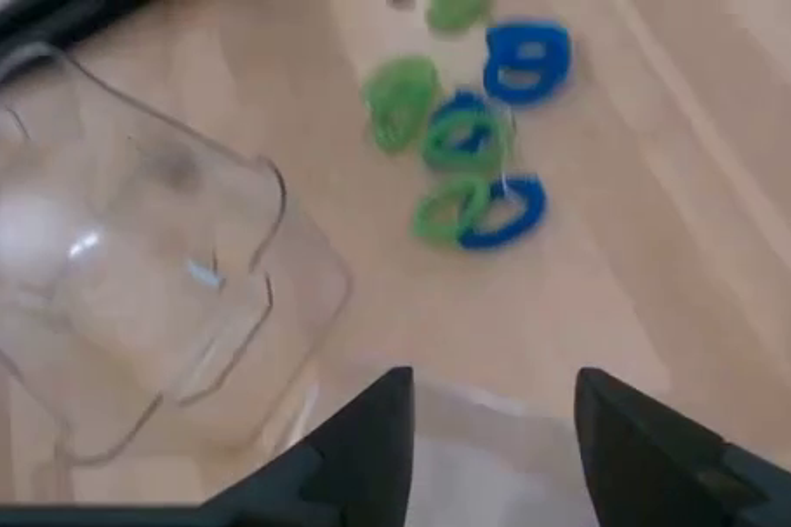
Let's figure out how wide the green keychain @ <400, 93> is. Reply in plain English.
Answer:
About 5.0 cm, judging by the image.
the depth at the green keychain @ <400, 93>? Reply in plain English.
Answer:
It's 41.3 cm away.
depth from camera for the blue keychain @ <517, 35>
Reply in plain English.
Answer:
I'd estimate 40.6 cm.
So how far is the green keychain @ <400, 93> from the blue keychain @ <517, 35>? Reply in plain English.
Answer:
Somewhere around 9.4 cm.
